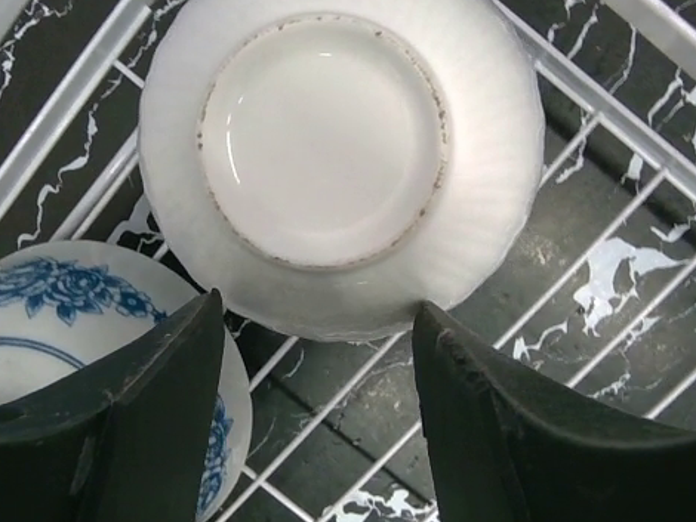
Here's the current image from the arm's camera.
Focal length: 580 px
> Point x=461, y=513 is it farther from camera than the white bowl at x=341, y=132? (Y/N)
N
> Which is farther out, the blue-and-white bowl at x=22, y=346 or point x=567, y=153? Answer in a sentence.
Of the blue-and-white bowl at x=22, y=346 and point x=567, y=153, the camera is farther from point x=567, y=153.
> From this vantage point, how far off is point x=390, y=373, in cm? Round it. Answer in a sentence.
The distance from the camera to point x=390, y=373 is 25 centimetres.
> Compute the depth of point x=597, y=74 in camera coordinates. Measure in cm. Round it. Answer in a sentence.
In this image, the depth of point x=597, y=74 is roughly 22 centimetres.
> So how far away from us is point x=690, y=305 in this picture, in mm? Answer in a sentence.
Point x=690, y=305 appears at a camera distance of 233 millimetres.
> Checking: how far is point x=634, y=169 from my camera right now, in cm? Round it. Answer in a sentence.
The estimated depth of point x=634, y=169 from the camera is 22 centimetres.
